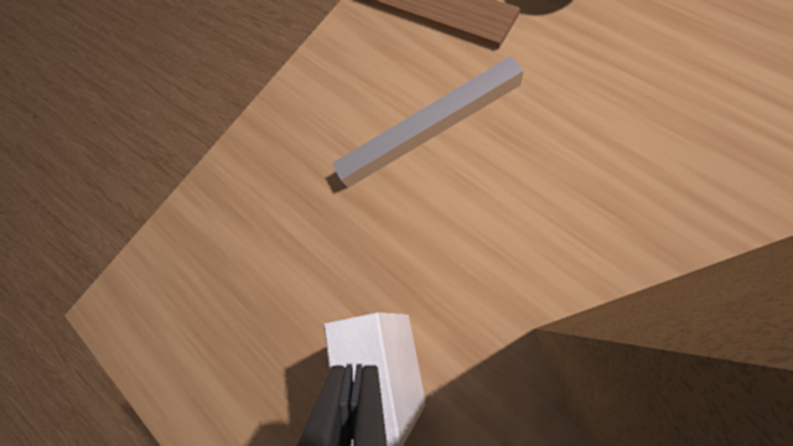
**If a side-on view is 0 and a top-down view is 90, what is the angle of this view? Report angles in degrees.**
72

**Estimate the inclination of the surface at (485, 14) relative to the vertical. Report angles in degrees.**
90

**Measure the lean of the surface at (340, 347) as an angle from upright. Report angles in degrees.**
90

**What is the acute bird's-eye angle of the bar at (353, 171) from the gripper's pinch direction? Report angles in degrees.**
28

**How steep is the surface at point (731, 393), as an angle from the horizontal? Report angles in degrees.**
90

